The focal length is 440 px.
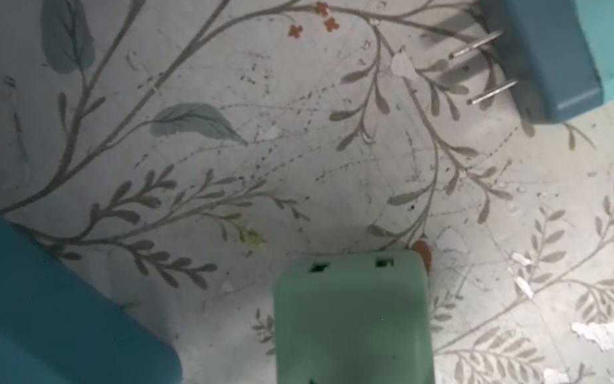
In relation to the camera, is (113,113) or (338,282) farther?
(113,113)

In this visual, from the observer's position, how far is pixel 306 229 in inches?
5.55

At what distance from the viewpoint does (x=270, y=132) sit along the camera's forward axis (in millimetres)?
139

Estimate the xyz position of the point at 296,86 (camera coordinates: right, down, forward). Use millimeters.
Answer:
(-2, -30, 136)

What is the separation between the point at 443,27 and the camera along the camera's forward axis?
0.410ft

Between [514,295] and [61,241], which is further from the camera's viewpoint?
[61,241]

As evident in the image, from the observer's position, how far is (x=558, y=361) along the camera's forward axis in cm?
13.1

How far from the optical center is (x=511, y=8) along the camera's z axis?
9.8cm

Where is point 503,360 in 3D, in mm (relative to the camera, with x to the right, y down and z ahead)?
(63, 50, 135)

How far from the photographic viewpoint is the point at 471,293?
134 millimetres

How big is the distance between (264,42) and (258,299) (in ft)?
0.239

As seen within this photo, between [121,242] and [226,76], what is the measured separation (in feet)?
0.184

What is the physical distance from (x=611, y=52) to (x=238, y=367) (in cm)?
13.6

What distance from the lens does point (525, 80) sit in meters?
0.106

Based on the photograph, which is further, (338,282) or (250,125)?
(250,125)

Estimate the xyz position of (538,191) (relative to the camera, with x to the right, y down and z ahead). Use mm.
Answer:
(71, 0, 126)

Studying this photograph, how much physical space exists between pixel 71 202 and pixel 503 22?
13.3 cm

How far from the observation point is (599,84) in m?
0.094

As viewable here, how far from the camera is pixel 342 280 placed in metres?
0.116

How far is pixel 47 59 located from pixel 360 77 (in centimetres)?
9.0

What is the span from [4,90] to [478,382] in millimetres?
163
